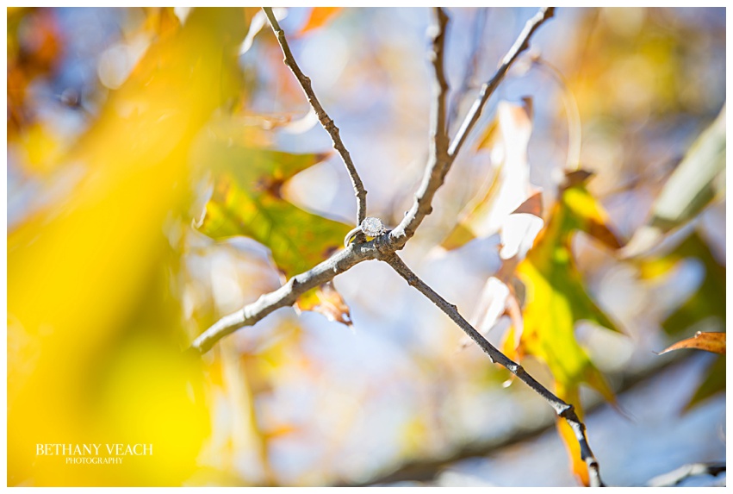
Does the thin twig at (468,124) appear closer to the camera than the green leaf at (562,303) in this picture?
[A] Yes [B] No
[A] Yes
What is the depth value of pixel (313,370)?
[A] 0.345 m [B] 0.545 m [C] 0.860 m
[A] 0.345 m
Report the depth value at pixel (71,126).
[A] 0.110 m [B] 0.321 m [C] 0.225 m [D] 0.157 m
[B] 0.321 m
depth from camera for the ring on branch at (366,229)
[A] 0.109 m [B] 0.506 m [C] 0.235 m
[C] 0.235 m
depth from camera for pixel (444,270)
[A] 0.352 m [B] 0.218 m
[A] 0.352 m
From the camera, how far is pixel (224,173)?
[A] 1.353 m [B] 0.300 m [C] 0.636 m
[B] 0.300 m
How far apart, point to point, are the green leaf at (562,303) and the thin twig at (468,124)?
[A] 0.518 m [B] 0.312 m [C] 0.188 m [D] 0.114 m
[D] 0.114 m
Length of the straight line joining pixel (71,126) and the ring on branch at (366,229)?
[A] 0.341 m [B] 0.181 m
[B] 0.181 m
